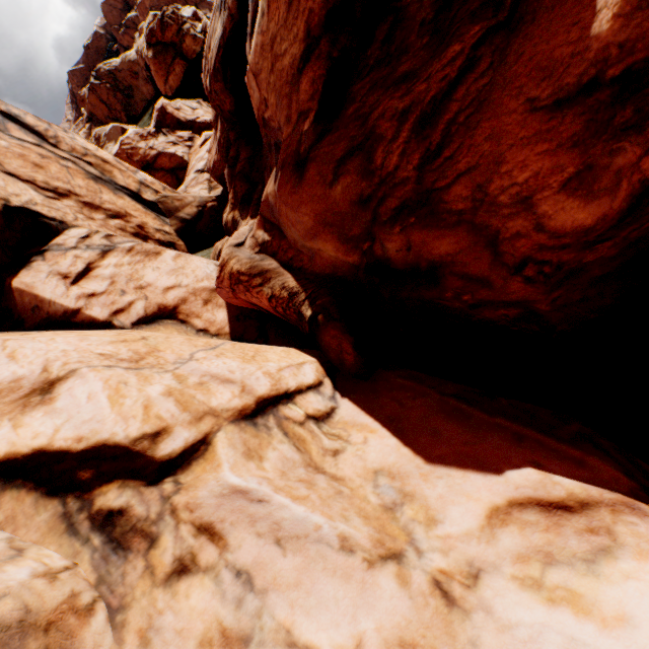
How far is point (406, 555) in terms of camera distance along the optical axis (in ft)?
14.2

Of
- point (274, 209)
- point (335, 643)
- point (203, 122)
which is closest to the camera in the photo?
point (335, 643)

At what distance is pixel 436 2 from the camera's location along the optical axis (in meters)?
5.44

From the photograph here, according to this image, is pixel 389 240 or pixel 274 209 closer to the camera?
pixel 389 240

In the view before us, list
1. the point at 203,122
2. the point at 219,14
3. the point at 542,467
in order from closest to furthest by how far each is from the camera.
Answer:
the point at 542,467 → the point at 219,14 → the point at 203,122

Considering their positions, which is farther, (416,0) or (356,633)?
(416,0)

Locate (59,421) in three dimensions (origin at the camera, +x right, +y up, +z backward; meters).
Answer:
(-5.05, -1.84, -6.18)

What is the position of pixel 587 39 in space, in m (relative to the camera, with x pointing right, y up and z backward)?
(3.06, 3.32, -3.77)

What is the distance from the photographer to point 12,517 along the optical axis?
5.11 meters

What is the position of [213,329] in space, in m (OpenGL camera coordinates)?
(-3.86, -0.16, -11.27)

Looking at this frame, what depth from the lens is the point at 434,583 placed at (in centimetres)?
397

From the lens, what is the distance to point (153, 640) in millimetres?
4152

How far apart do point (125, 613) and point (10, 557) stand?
5.69 feet

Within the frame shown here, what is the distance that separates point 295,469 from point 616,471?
15.9ft

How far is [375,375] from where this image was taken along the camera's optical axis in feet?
25.4

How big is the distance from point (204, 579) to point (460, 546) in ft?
11.5

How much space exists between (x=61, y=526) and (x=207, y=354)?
432 cm

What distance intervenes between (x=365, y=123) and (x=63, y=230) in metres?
13.9

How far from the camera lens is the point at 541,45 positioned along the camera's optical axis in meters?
4.29

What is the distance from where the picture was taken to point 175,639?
13.5 feet

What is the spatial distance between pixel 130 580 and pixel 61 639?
889 mm

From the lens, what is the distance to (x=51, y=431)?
600 centimetres

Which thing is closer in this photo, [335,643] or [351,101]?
[335,643]
